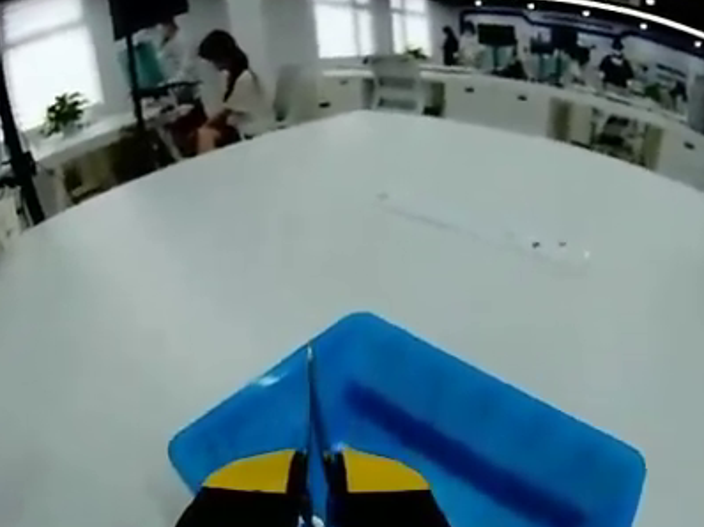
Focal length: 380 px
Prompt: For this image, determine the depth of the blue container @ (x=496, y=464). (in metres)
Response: Approximately 0.158 metres

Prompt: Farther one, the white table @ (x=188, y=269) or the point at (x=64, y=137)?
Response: The point at (x=64, y=137)

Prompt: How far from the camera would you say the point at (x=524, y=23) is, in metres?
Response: Approximately 4.074 metres

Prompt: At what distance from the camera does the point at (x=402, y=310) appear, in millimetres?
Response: Approximately 279 millimetres

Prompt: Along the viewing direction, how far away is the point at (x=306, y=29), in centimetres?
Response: Approximately 379.6 centimetres

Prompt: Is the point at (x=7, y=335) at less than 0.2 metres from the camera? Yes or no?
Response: No

